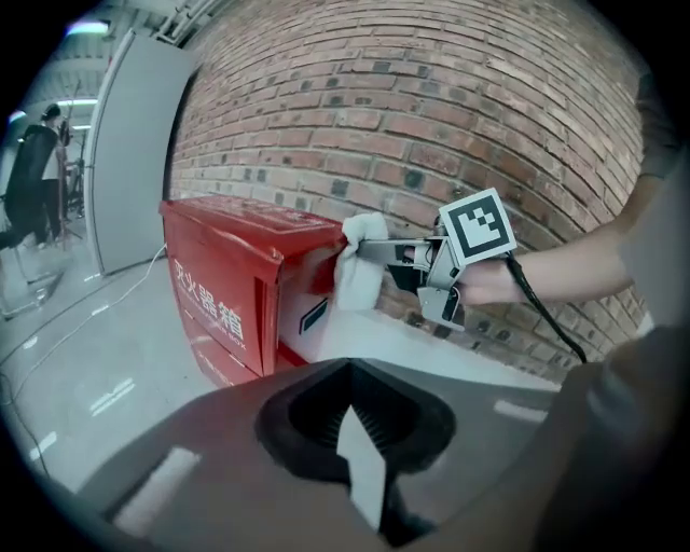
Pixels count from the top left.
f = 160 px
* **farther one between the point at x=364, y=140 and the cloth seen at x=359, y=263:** point at x=364, y=140
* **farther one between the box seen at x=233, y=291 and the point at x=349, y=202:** point at x=349, y=202
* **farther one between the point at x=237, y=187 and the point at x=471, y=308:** point at x=237, y=187
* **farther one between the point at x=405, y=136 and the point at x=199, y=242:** point at x=405, y=136
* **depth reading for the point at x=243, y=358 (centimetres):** 20.9
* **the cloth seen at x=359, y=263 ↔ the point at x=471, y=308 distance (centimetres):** 30.9
